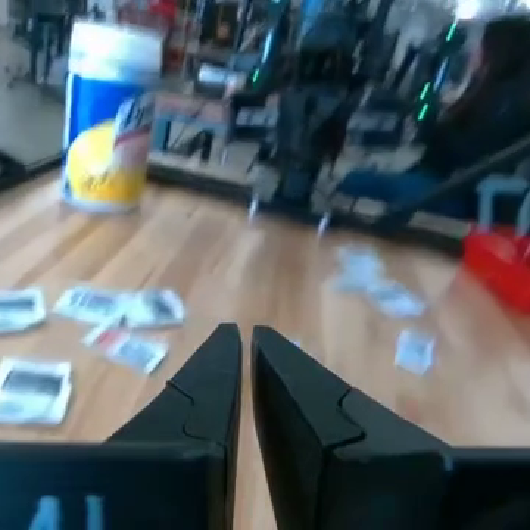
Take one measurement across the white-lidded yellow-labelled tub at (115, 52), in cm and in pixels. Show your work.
Physical span ≈ 10.1 cm
Opposite edges: (66, 113), (151, 121)
Apparent span = √((151 - 66)² + (121 - 113)²) = 85 px
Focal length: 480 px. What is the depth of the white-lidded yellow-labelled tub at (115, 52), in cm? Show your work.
Distance = focal length · physical span / apparent span = 480 · 10.1 / 85 = 57.0 cm
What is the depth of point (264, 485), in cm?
27.5
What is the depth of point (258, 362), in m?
0.096
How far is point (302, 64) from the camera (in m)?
0.525
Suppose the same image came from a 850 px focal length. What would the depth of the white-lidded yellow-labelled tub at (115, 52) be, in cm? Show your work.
Distance = focal length · physical span / apparent span = 850 · 10.1 / 85 = 101.0 cm
